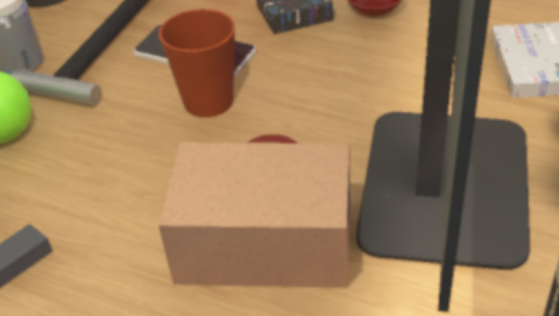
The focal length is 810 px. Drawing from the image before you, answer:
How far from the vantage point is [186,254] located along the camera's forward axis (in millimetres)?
740

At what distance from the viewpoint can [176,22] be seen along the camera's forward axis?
3.077ft

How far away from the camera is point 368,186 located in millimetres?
840

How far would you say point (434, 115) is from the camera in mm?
751

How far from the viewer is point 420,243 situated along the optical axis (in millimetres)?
776

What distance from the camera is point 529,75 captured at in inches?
37.17

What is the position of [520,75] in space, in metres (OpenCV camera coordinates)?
(0.286, -0.098, 0.945)

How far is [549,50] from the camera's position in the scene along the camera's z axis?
0.978 m

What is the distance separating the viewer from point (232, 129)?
0.938 meters

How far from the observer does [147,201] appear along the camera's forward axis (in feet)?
2.818
